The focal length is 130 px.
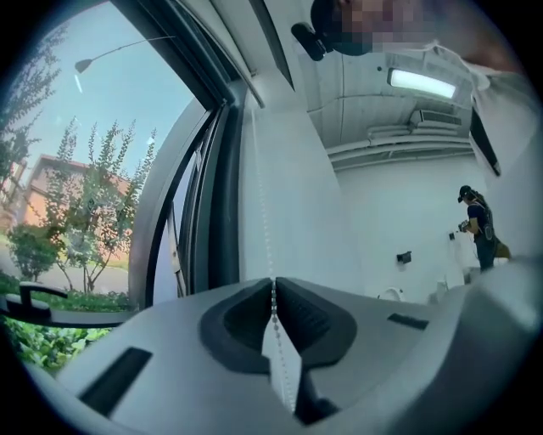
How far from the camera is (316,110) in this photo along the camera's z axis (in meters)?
1.210

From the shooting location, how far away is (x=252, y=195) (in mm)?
298

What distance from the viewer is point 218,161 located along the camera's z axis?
0.314 meters

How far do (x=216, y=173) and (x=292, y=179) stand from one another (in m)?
0.189

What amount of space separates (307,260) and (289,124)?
1.220 feet

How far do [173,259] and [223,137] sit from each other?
14.53 inches

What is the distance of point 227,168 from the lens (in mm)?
302

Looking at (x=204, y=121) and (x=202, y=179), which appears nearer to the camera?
(x=202, y=179)

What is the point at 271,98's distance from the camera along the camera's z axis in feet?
1.390

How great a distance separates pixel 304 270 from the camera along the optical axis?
21.2 centimetres

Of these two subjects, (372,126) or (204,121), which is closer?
(204,121)

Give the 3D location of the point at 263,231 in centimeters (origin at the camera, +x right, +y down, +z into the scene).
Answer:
(-1.7, 3.0, 26.1)

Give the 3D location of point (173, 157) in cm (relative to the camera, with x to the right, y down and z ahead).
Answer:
(-29.9, -18.1, 31.3)

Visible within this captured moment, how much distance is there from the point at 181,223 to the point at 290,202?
268 millimetres

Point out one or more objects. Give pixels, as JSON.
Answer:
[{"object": "ceiling light", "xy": [424, 83]}]

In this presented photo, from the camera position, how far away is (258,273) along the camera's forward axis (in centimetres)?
23.7

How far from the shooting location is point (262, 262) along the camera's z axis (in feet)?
0.794

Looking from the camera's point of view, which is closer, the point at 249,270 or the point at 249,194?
the point at 249,270
